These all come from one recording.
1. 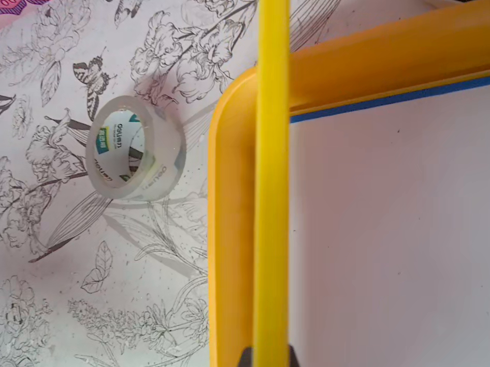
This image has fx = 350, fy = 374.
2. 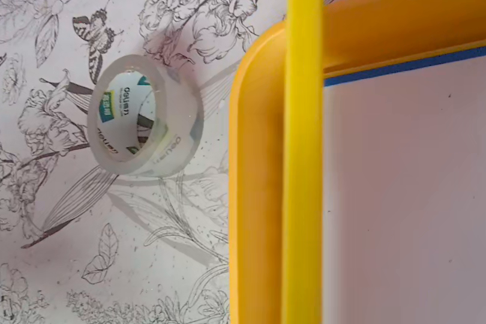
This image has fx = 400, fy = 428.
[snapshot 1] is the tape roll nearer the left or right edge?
left
